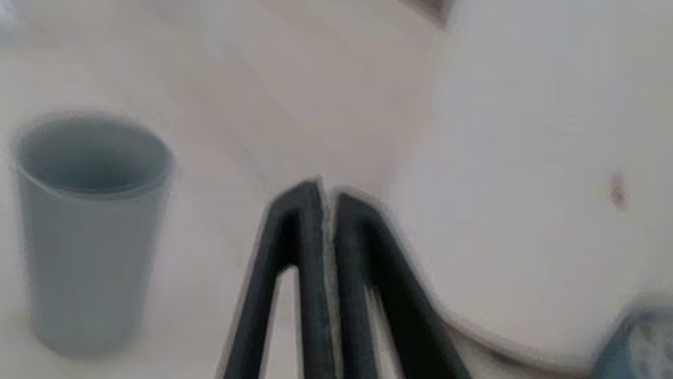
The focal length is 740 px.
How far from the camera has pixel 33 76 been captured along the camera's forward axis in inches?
24.69

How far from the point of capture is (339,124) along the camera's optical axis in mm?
688

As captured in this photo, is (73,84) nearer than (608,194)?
No

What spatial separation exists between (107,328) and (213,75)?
378mm

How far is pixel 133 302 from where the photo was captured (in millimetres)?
383

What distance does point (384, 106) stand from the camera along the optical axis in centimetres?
74.2

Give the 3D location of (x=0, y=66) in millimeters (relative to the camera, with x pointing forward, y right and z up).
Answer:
(627, -295, 108)

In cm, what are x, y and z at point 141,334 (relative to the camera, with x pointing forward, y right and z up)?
(41.3, -11.2, -8.3)

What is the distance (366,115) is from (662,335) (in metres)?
0.348

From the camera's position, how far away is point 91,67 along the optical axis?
0.665m

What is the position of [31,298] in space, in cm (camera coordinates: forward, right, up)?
(37.4, -16.2, -5.7)

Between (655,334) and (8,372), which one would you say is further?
(655,334)

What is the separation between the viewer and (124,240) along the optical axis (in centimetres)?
34.5

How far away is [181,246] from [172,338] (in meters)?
0.087

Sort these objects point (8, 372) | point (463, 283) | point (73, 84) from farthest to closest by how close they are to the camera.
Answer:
point (73, 84)
point (463, 283)
point (8, 372)

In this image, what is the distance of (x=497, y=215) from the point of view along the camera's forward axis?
1.379 ft

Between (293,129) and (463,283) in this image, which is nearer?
(463,283)

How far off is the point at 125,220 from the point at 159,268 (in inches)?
5.17

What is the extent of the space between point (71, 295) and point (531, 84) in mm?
254

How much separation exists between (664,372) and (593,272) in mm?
72

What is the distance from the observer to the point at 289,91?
0.719 metres

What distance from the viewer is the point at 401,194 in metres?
0.486

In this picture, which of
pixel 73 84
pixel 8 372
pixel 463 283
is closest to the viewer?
pixel 8 372
